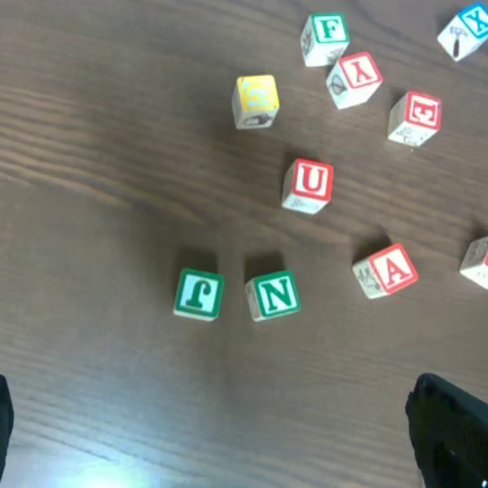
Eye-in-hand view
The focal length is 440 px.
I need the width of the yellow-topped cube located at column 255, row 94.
About 3.5 centimetres.
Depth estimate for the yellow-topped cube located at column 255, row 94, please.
About 34.6 centimetres.
